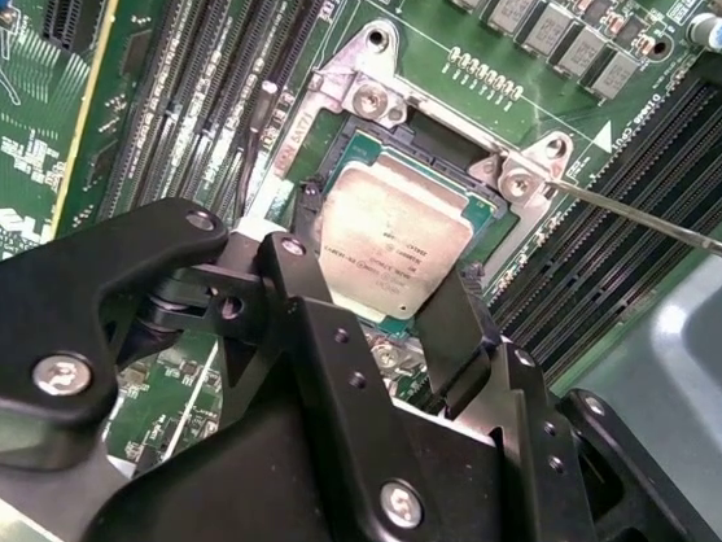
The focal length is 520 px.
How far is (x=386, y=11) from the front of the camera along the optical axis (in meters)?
0.124

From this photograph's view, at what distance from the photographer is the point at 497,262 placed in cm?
15.8

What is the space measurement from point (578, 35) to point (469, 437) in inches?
3.73

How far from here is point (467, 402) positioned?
0.395 ft

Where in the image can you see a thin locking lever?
(657,224)

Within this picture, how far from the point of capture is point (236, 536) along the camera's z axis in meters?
0.057

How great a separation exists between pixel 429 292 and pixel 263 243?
58mm

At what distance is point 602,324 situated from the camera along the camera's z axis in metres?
0.169

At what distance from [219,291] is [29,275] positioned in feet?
0.123

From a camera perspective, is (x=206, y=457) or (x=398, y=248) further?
(x=398, y=248)

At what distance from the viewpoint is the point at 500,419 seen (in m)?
0.101

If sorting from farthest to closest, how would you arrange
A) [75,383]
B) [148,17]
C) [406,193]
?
1. [406,193]
2. [148,17]
3. [75,383]

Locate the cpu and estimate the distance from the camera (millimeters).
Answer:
(392,230), 145 millimeters

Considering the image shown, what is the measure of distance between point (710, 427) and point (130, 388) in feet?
0.614

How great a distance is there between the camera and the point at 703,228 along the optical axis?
151 mm

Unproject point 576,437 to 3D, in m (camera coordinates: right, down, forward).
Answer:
(0.046, 0.035, 0.110)

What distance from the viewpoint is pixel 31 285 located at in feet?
0.234

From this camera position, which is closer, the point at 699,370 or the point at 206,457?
the point at 206,457

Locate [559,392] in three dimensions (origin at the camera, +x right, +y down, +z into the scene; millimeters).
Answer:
(71, 43, 184)
